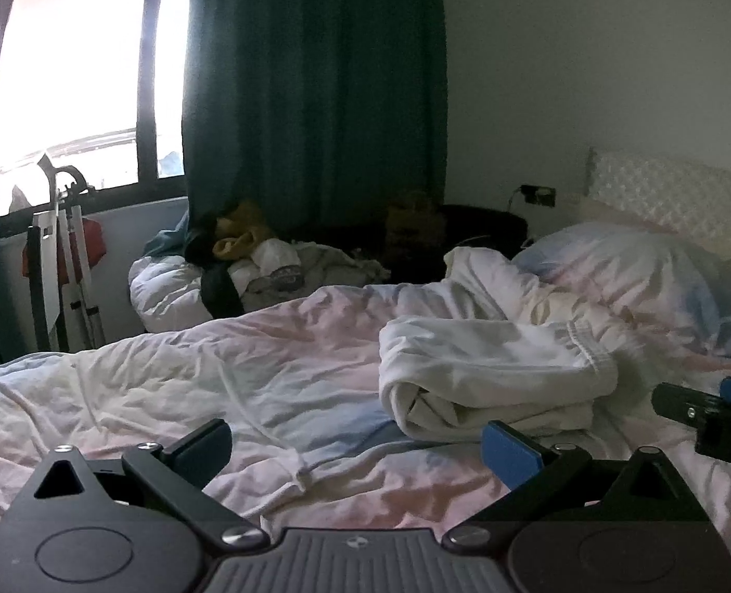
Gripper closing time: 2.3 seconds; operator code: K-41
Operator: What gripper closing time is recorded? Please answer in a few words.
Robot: 2.3 seconds
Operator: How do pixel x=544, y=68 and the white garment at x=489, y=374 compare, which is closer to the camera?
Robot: white garment at x=489, y=374
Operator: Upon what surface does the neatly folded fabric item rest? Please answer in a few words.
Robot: An unmade bed
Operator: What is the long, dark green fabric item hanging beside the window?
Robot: It is a curtain.
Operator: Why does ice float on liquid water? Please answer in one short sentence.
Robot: Ice floats because it is less dense than liquid water.
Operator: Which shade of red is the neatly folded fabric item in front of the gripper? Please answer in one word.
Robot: White
